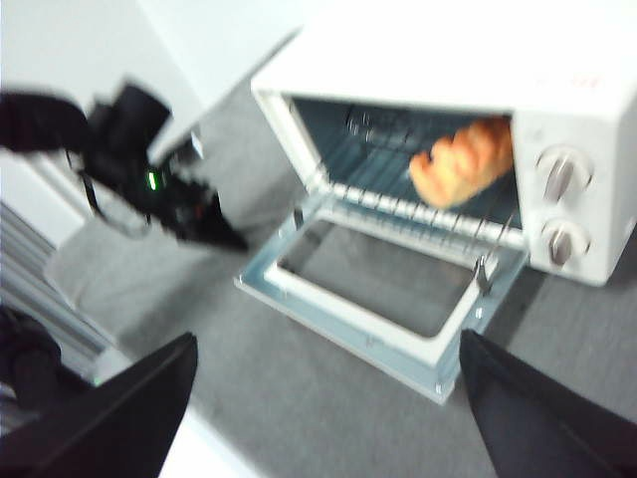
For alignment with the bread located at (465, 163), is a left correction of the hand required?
No

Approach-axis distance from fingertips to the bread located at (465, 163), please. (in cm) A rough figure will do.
About 29 centimetres

